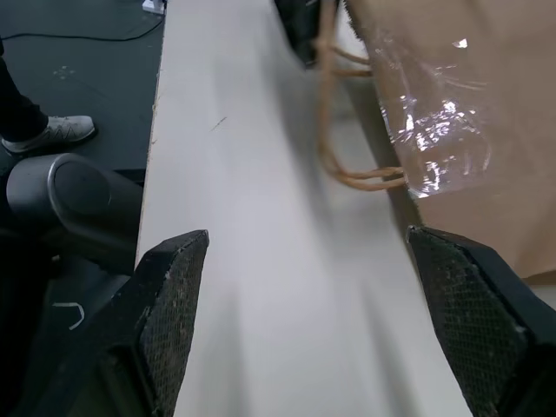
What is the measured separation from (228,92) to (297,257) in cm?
13.4

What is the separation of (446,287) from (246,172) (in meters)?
0.147

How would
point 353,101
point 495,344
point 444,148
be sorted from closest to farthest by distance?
point 495,344 < point 444,148 < point 353,101

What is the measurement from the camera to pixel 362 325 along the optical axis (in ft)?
0.542

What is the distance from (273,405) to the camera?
0.145 m

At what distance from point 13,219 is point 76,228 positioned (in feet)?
0.174

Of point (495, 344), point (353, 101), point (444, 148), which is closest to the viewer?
point (495, 344)

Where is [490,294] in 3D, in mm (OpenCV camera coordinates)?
(42, 16, 65)

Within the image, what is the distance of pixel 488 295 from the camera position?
65 mm

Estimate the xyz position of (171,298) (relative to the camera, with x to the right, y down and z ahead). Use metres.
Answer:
(-0.021, 0.019, 0.071)

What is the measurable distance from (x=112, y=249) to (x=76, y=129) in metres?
0.863

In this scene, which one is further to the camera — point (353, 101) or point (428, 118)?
point (353, 101)

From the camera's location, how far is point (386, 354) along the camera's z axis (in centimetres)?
15.9

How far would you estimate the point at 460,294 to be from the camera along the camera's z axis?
7.4 centimetres

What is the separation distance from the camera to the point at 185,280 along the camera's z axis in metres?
0.081

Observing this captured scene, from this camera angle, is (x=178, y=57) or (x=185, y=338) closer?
(x=185, y=338)

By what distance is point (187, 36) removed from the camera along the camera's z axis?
272mm

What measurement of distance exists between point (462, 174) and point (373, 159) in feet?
0.233

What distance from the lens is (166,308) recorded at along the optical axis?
0.224 feet

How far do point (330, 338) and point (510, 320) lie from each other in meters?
0.110

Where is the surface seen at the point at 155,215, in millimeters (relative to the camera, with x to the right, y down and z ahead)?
(-66, 4, 189)

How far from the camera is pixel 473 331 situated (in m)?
0.070
